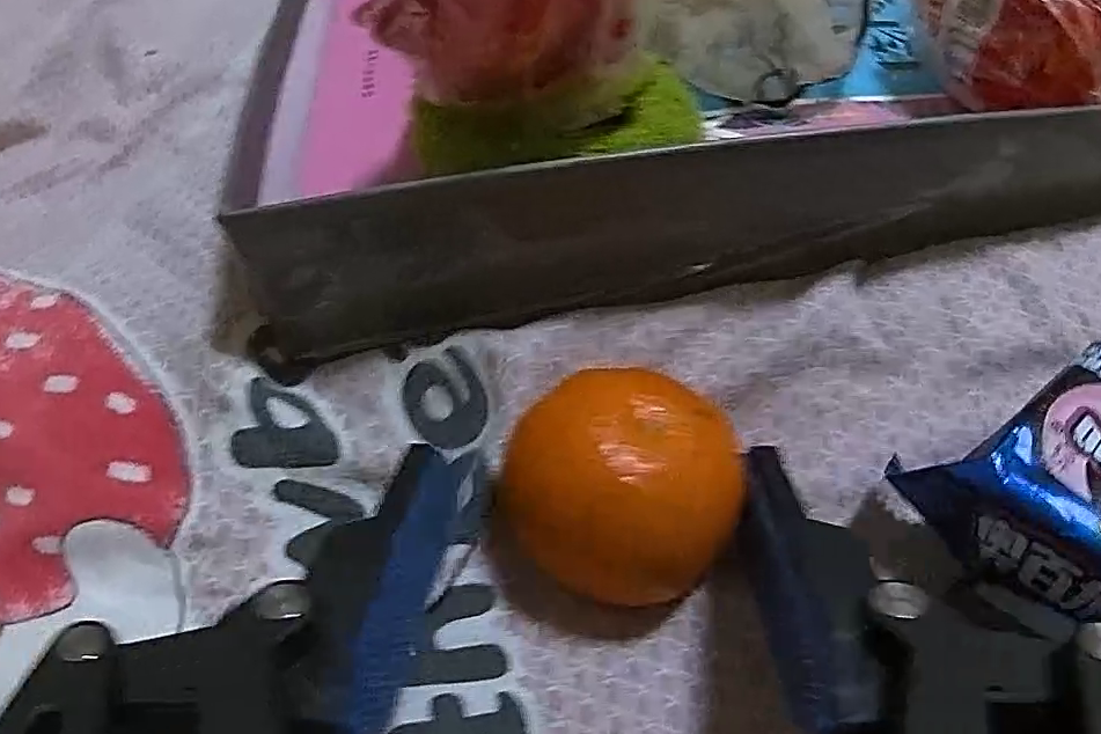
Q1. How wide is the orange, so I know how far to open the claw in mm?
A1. 37 mm

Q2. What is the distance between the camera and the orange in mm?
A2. 99 mm

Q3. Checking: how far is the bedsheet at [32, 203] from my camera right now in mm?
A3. 176 mm

